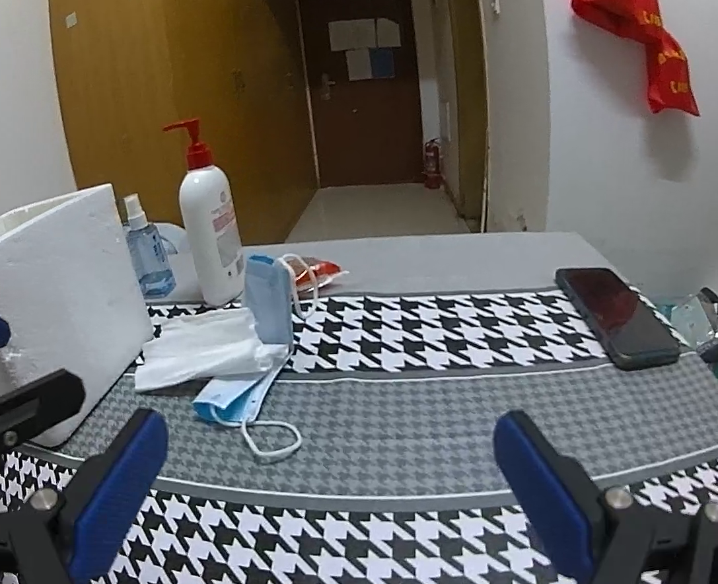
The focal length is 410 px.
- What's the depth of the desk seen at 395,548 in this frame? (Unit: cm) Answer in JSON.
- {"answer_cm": 17.6}
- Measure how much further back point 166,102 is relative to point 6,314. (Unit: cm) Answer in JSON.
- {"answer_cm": 103.4}
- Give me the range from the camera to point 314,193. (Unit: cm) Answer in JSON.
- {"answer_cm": 365.6}
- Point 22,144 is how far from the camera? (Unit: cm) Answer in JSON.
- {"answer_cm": 103.5}
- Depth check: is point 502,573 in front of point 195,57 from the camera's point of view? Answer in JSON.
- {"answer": true}
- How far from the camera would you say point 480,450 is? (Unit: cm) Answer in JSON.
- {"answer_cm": 22.8}
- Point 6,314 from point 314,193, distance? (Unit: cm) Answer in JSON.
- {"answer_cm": 359.2}
